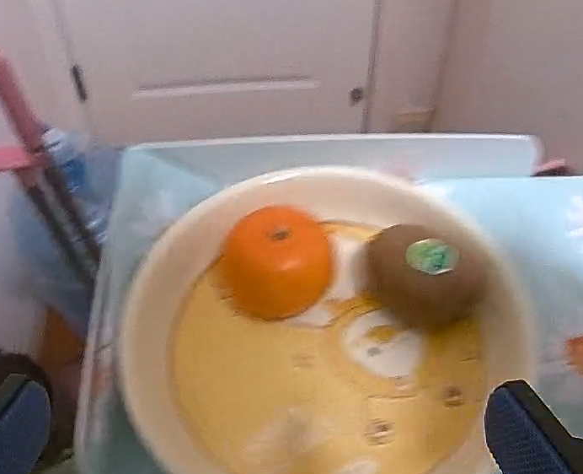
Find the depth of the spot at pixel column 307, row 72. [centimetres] 127.5 centimetres
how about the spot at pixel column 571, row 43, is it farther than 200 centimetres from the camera No
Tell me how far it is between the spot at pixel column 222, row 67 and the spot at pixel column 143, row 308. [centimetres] 110.1 centimetres
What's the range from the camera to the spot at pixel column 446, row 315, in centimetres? 24.6 centimetres
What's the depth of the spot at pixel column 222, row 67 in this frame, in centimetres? 124.2 centimetres
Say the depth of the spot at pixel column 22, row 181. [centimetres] 44.2 centimetres
